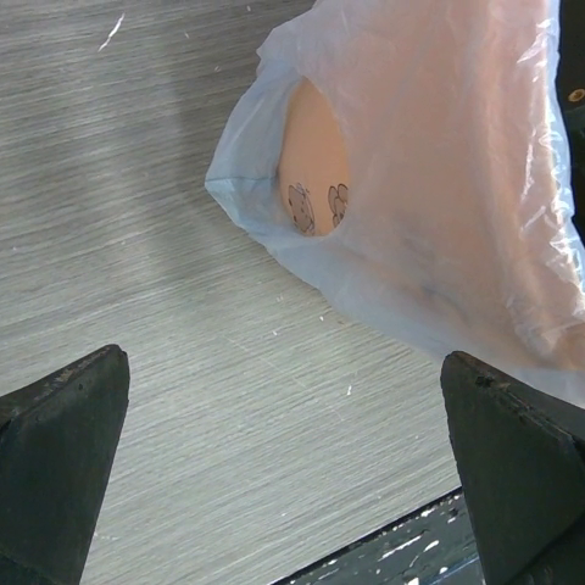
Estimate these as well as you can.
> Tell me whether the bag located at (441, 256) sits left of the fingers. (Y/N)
N.
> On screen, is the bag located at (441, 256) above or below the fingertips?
Above.
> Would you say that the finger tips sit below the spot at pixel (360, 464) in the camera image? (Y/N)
N.
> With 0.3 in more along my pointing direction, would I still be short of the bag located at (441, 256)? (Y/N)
Y.
